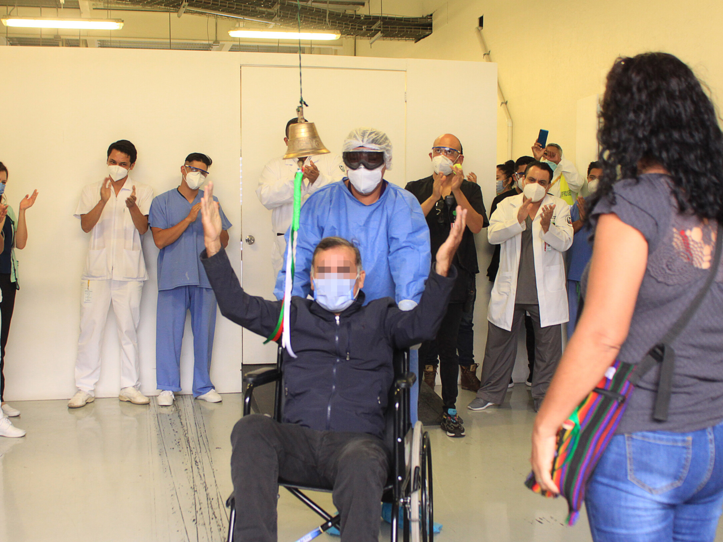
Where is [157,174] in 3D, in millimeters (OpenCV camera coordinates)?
(-1419, -672, 4500)

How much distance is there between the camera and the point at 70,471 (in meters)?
3.08

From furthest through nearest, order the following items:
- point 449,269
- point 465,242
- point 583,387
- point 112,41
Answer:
point 112,41 → point 465,242 → point 449,269 → point 583,387

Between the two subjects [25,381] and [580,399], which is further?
[25,381]

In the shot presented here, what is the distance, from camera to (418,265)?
8.18 feet

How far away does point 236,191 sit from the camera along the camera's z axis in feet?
15.0

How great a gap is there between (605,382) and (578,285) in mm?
3731

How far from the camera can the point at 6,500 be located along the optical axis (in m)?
2.74

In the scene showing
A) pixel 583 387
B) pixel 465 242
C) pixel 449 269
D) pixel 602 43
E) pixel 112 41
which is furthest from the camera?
pixel 112 41

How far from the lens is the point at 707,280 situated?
1150 millimetres

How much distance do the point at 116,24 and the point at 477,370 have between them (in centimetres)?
554

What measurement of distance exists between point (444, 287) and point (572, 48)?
472 centimetres

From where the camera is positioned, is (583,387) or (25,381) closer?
(583,387)

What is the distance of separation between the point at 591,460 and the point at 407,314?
107 cm

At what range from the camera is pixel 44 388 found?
4365mm

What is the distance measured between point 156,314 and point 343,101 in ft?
6.57

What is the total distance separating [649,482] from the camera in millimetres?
1132

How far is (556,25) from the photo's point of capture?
6176 millimetres

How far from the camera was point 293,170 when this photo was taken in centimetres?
416

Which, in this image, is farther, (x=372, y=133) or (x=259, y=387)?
(x=259, y=387)

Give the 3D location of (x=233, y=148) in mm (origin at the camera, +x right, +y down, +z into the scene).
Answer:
(-901, -859, 4558)

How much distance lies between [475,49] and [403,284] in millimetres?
6062

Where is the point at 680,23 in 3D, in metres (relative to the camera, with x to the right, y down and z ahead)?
(2.17, -1.68, 4.50)
